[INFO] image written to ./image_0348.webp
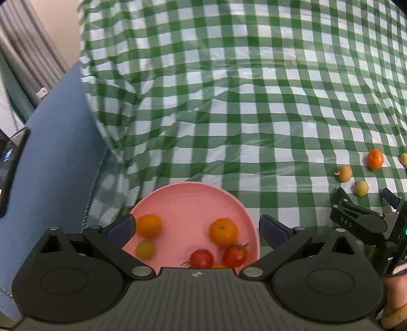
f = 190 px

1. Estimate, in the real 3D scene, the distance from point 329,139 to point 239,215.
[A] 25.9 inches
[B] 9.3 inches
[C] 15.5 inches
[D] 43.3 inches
[B]
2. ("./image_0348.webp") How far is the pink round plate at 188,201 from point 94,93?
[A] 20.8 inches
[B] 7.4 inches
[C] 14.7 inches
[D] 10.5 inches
[D]
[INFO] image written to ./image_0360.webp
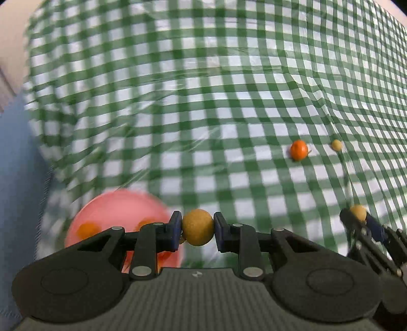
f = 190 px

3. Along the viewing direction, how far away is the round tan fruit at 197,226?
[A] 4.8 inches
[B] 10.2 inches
[A]
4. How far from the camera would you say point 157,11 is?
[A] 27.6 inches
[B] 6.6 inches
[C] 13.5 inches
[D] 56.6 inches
[C]
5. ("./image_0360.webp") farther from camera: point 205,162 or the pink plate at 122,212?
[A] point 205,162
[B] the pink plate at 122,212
[A]
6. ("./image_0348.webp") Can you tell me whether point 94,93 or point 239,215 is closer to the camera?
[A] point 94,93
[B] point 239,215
[B]
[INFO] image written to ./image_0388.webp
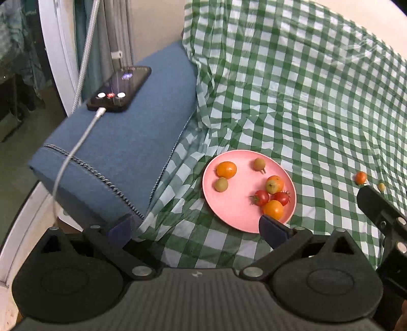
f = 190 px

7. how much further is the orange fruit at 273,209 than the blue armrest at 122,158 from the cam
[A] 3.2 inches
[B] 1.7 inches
[A]
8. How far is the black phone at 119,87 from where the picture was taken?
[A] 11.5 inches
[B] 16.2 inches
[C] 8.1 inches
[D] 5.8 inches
[A]
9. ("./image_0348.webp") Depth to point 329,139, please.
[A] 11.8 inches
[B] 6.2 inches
[A]
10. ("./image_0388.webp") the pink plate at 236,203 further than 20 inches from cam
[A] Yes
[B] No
[B]
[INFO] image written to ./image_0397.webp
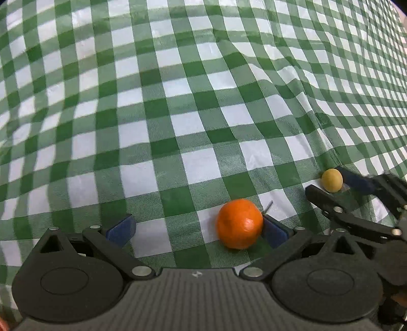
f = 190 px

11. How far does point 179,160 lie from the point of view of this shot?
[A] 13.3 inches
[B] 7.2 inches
[B]
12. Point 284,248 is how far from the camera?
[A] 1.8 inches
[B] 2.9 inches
[B]
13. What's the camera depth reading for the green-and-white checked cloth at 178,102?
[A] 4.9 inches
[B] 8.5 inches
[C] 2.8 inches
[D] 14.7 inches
[B]
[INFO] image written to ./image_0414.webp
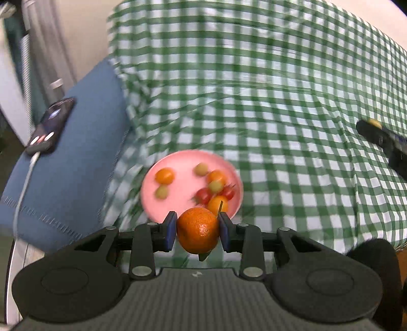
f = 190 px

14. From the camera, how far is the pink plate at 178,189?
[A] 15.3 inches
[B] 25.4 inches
[A]
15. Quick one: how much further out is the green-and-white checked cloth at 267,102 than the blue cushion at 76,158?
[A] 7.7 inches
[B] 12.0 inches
[B]
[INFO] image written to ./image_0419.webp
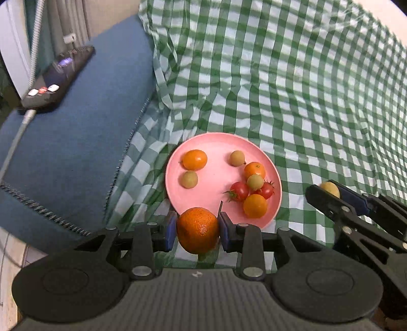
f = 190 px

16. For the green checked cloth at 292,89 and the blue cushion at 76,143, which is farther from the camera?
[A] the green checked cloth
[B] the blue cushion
[A]
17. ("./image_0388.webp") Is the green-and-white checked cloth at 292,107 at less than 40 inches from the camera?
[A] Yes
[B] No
[A]
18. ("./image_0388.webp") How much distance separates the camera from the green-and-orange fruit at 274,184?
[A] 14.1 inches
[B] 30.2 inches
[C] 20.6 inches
[A]
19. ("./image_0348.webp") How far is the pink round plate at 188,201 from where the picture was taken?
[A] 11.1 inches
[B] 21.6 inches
[A]
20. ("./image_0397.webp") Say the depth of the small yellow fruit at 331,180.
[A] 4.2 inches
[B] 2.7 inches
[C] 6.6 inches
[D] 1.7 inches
[C]
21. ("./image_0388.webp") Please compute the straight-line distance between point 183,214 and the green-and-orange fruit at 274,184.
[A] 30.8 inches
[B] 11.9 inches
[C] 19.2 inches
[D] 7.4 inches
[D]
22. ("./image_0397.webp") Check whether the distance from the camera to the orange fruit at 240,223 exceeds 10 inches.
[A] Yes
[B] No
[B]
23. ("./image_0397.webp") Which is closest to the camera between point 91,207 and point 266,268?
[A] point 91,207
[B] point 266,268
[B]
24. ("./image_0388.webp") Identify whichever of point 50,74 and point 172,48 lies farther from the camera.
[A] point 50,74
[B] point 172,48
[A]
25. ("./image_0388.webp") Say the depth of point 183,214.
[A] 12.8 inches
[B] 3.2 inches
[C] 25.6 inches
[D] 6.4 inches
[A]
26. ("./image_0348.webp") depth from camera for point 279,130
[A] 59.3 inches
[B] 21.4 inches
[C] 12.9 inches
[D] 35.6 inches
[C]
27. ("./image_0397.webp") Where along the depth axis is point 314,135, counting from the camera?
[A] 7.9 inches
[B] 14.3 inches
[A]
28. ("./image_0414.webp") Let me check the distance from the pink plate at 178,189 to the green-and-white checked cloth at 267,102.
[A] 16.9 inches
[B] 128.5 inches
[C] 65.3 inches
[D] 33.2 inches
[A]
